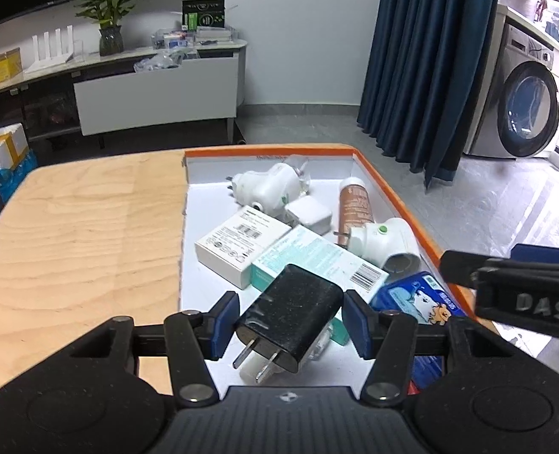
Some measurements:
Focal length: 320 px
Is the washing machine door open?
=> No, it's closed.
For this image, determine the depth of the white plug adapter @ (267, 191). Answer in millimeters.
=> Around 327 millimetres.
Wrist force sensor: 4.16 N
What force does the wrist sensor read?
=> The wrist force sensor reads 4.16 N.
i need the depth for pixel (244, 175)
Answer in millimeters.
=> Maybe 348 millimetres.
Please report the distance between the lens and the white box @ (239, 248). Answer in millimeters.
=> I'd estimate 283 millimetres.
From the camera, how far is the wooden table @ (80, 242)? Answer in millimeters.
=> 311 millimetres from the camera.
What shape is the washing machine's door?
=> Round.
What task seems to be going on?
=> Picking items from a bin.
